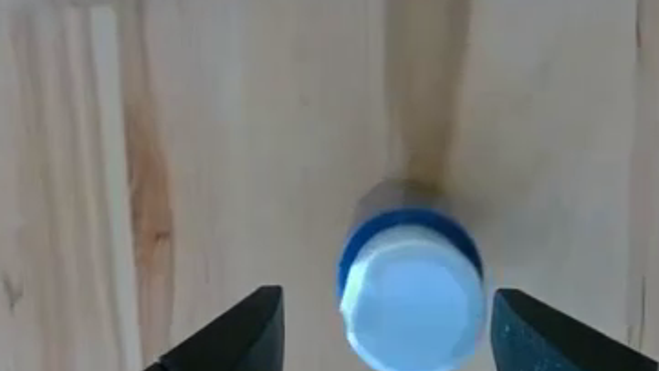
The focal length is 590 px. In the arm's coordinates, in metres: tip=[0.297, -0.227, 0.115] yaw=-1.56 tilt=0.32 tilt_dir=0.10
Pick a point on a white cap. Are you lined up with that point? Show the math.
White cap: at (415, 307)
Going straight down, the gripper lands at: (386, 321)
Offset right in the picture ~ 0.006 m
Offset up in the picture ~ 0.002 m
Picture right, in the arm's axes = (cos(yaw), sin(yaw)) = (cos(-1.56), sin(-1.56)) = (0.011, -1.000)
Picture up, in the arm's axes = (-sin(yaw), cos(yaw)) = (1.000, 0.011)
Move = offset right * picture right + offset up * picture up = 0.006 * (0.011, -1.000) + 0.002 * (1.000, 0.011) = (0.002, -0.006) m
Goal = tip + move = (0.297, -0.227) + (0.002, -0.006) = (0.299, -0.233) m
Distance to move = sqrt(0.002**2 + (-0.006)**2) = 0.006 m
Lined up (within 0.02 m)? 0.006 < 0.02, so yes
